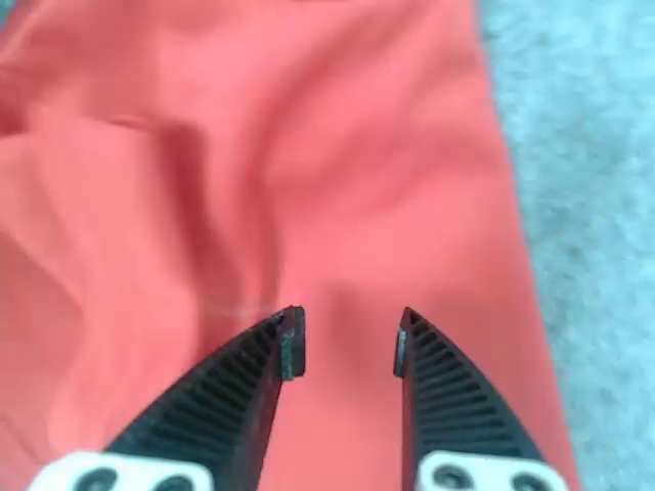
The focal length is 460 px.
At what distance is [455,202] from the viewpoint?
150mm

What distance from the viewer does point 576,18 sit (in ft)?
0.455

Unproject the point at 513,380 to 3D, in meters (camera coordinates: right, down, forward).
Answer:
(0.065, 0.049, 0.170)

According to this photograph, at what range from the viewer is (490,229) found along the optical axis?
0.505 feet

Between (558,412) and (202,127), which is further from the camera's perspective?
(558,412)

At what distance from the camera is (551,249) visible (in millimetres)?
159

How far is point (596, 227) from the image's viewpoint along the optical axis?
159 mm

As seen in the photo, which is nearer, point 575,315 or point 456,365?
point 456,365

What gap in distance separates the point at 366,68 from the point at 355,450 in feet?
0.435

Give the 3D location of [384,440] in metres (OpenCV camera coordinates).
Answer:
(0.017, 0.072, 0.171)

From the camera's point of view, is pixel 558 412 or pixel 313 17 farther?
pixel 558 412

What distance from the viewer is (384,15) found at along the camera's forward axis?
131 mm

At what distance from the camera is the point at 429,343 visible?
0.117m

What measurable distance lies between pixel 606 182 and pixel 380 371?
0.100m

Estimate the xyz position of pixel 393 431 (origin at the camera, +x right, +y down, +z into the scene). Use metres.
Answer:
(0.021, 0.068, 0.171)

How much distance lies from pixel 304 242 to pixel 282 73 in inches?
1.99

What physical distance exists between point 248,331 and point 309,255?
0.129 feet

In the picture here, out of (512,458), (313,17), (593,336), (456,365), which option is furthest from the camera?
(593,336)

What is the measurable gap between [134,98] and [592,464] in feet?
0.698

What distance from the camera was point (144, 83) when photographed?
12.6cm

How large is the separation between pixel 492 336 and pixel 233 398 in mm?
105

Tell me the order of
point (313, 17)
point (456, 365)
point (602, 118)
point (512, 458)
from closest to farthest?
point (512, 458)
point (456, 365)
point (313, 17)
point (602, 118)

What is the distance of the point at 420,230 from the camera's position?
0.498ft
